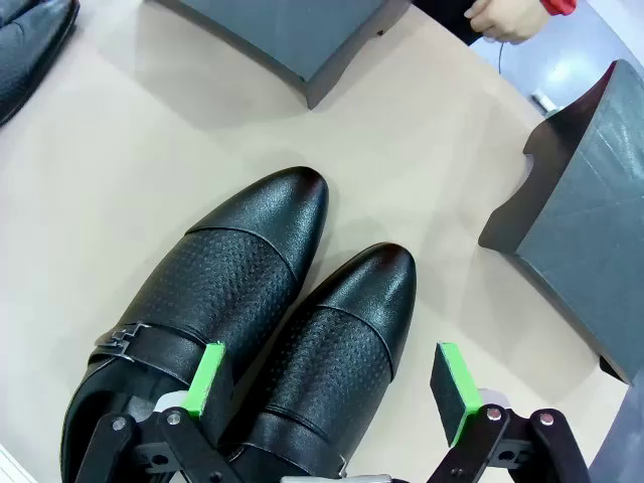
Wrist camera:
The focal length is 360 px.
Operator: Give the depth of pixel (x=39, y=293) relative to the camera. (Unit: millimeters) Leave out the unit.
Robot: 225
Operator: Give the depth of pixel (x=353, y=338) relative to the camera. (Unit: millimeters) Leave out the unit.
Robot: 206
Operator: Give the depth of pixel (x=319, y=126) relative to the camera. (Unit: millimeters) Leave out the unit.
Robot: 280
